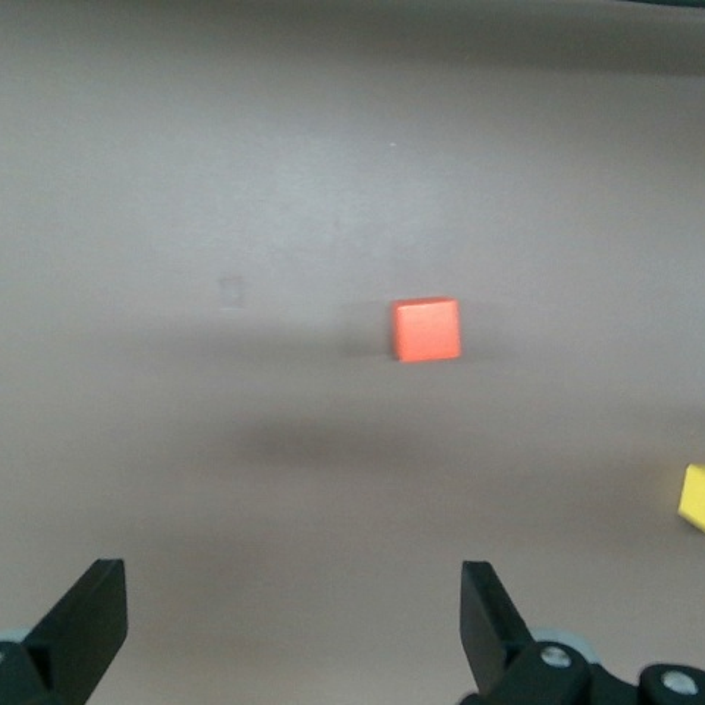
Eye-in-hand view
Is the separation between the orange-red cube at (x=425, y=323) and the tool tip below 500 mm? yes
